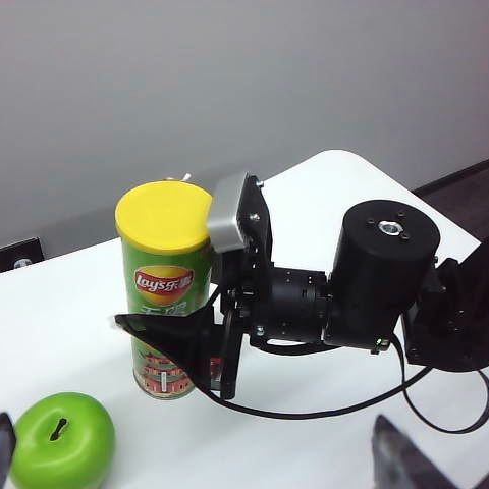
Query: How far does the green apple near [65, 452] sit from the gripper fingertips? Round it.
Result: 11 inches
Query: Which way is the green chip can near [164, 307] from the gripper, left or right?
Result: left
Query: Report the distance the green chip can near [164, 307] lies ahead of the fingertips along the gripper's heading. Round it.
Result: 8 inches
